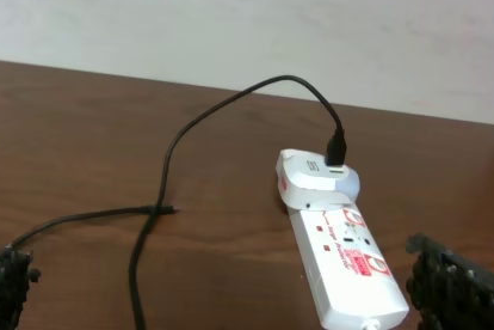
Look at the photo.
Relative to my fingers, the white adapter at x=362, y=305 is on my right.
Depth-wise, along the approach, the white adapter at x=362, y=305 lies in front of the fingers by 12.1 centimetres.
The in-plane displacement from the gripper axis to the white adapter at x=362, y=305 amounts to 10.2 centimetres to the right and 13.9 centimetres down.
